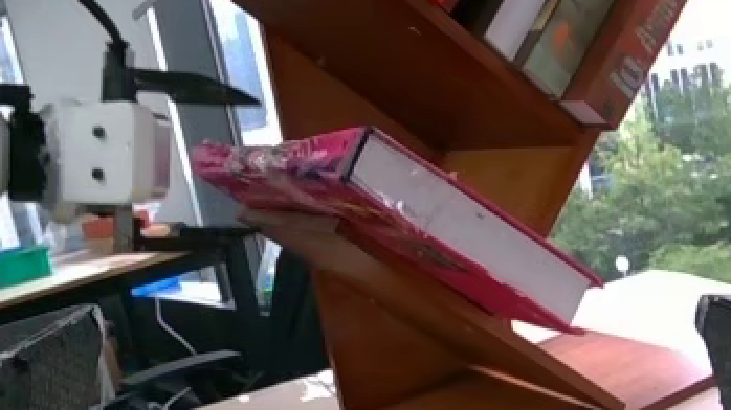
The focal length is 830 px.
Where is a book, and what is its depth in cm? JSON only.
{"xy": [399, 222], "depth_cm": 36.5}
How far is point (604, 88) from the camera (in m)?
0.449
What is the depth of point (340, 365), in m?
0.595
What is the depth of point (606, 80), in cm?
44.9
